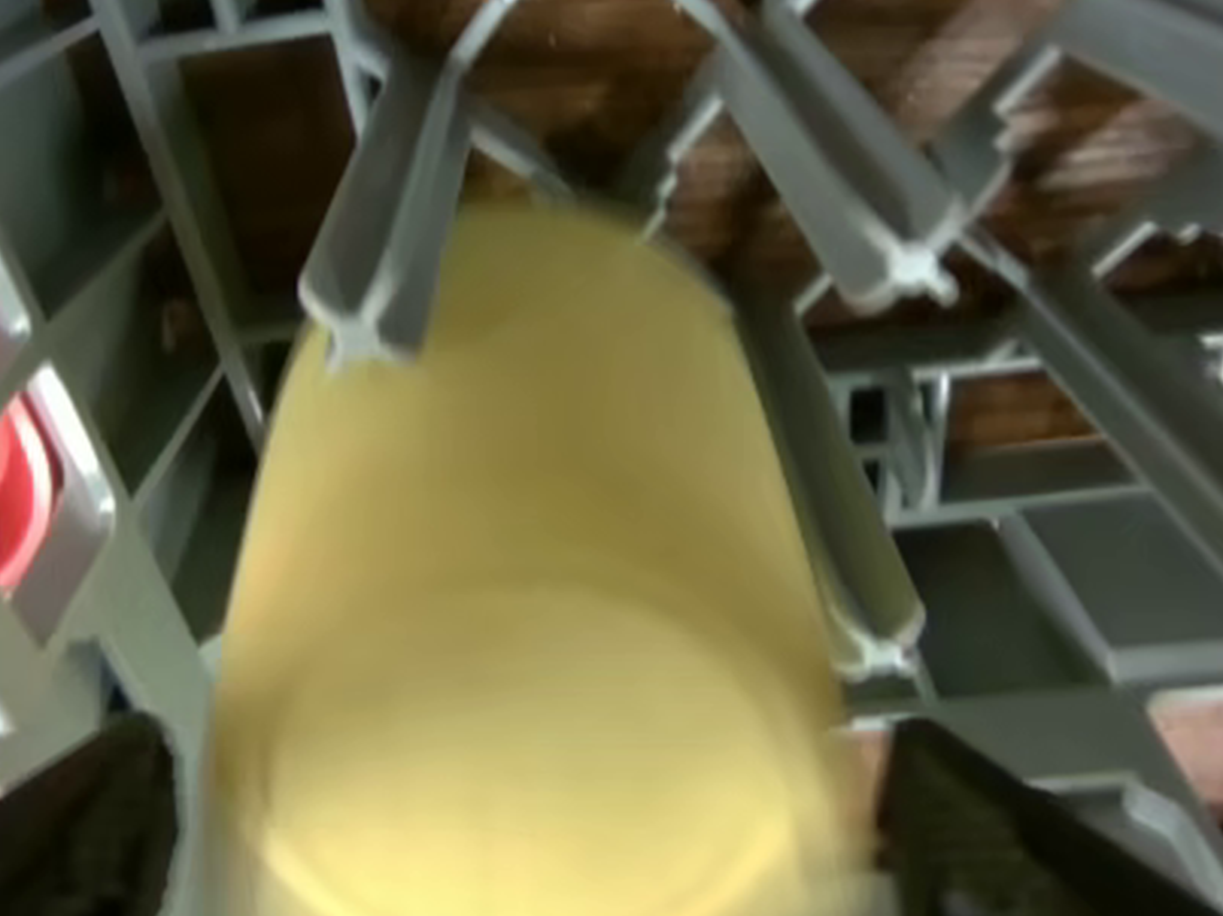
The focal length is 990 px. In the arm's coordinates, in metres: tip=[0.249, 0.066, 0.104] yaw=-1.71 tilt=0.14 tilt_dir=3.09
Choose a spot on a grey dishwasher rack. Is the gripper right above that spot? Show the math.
Grey dishwasher rack: at (1145, 71)
Going straight down, the gripper lands at: (524, 265)
Offset right in the image ≈ 0.083 m
Offset up in the image ≈ 0.048 m
Image right, in the arm's axes = (cos(yaw), sin(yaw)) = (cos(-1.71), sin(-1.71)) = (-0.139, -0.990)
Image up, in the arm's axes = (-sin(yaw), cos(yaw)) = (0.990, -0.139)
Move = offset right × image right + offset up × image up = 0.083 × (-0.139, -0.990) + 0.048 × (0.990, -0.139) = (0.036, -0.089) m
Target = tip + move = (0.249, 0.066) + (0.036, -0.089) = (0.285, -0.023) m
Length of the move = √(0.036² + (-0.089)²) = 0.096 m
Lined up (within 0.02 m)? 0.096 ≥ 0.02, so no
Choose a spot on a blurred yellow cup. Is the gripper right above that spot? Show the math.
Blurred yellow cup: at (508, 617)
Going straight down, the gripper lands at: (524, 265)
Offset right in the image ≈ -0.001 m
Offset up in the image ≈ 0.024 m, after correcting for the viewing angle (in raw pixels, the point is below the landing spot)
Image right, in the arm's axes = (cos(yaw), sin(yaw)) = (cos(-1.71), sin(-1.71)) = (-0.139, -0.990)
Image up, in the arm's axes = (-sin(yaw), cos(yaw)) = (0.990, -0.139)
Move = offset right × image right + offset up × image up = -0.001 × (-0.139, -0.990) + 0.024 × (0.990, -0.139) = (0.024, -0.002) m
Target = tip + move = (0.249, 0.066) + (0.024, -0.002) = (0.273, 0.064) m
Length of the move = √(0.024² + (-0.002)²) = 0.024 m
Lined up (within 0.02 m)? 0.024 ≥ 0.02, so no
